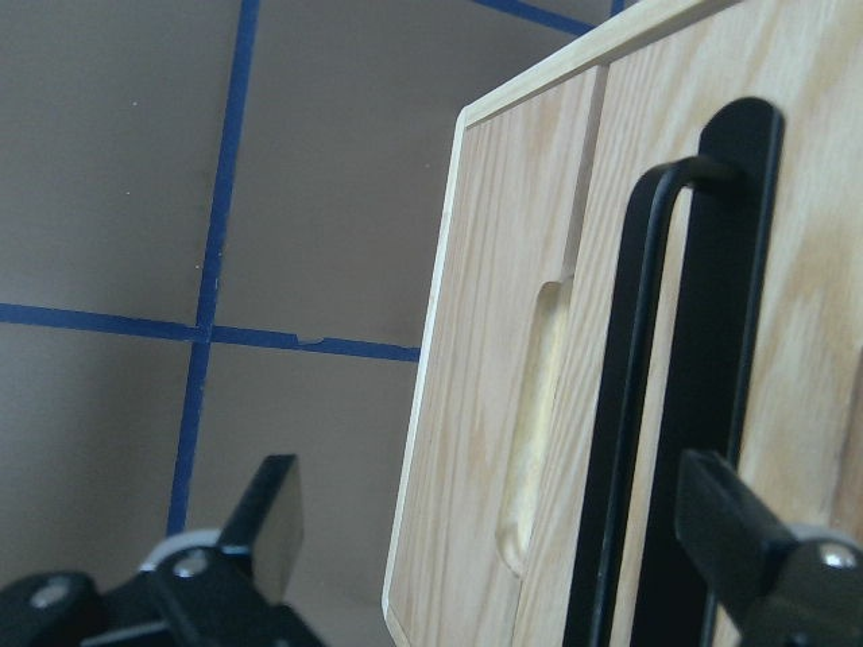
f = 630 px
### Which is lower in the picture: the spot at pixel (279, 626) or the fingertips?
The spot at pixel (279, 626).

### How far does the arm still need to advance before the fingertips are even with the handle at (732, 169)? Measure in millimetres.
About 36 mm.

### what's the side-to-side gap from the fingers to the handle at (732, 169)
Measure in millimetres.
Right by 69 mm.

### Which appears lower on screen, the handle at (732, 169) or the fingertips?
The fingertips.

